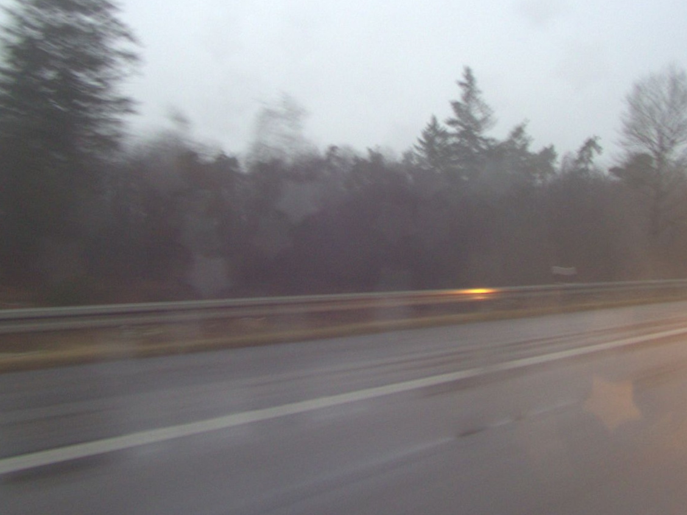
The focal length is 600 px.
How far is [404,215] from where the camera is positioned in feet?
101

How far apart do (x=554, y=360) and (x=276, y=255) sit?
20.2 m

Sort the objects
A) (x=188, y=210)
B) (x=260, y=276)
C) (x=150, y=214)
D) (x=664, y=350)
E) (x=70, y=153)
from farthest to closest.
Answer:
1. (x=70, y=153)
2. (x=188, y=210)
3. (x=150, y=214)
4. (x=260, y=276)
5. (x=664, y=350)

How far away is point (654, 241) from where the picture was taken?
170ft

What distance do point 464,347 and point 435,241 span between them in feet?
78.9

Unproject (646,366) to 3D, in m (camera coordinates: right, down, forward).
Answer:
(4.19, 1.46, 8.60)

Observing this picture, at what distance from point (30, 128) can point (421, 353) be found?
48.9 meters

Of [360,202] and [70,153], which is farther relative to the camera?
[70,153]

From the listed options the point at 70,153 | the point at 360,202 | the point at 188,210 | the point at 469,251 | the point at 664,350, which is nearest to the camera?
the point at 664,350

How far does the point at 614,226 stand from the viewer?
205 feet

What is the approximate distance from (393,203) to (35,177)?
33.1 metres

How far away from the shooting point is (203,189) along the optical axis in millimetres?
46114

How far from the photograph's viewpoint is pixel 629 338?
461 inches

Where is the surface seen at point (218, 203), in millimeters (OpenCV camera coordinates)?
(-9590, -3975, 45871)

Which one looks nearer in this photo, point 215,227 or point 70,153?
point 215,227

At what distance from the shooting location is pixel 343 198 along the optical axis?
30.6 meters

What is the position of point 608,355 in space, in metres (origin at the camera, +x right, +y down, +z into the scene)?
(4.11, 1.46, 9.61)

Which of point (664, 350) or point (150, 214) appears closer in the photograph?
point (664, 350)

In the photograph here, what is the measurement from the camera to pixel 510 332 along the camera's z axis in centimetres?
1210

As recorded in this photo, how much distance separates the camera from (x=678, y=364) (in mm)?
8806

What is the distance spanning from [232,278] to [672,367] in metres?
25.0

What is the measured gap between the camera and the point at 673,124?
4680 centimetres

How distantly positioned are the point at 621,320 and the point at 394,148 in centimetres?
5916
